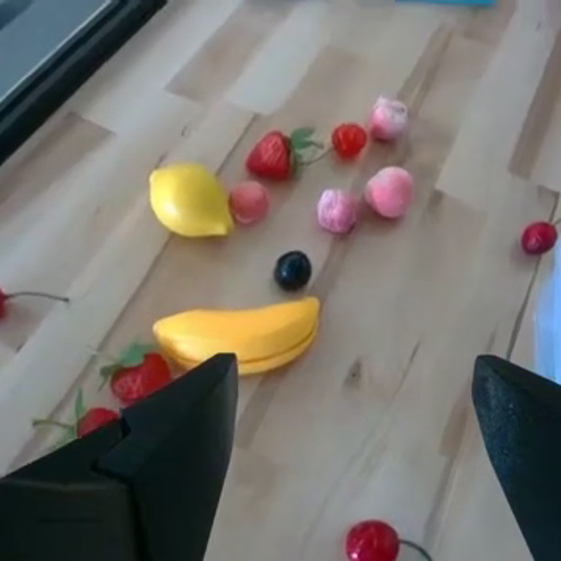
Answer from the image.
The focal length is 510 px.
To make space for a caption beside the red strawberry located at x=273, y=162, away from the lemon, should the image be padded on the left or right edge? Right
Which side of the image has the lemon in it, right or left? Left
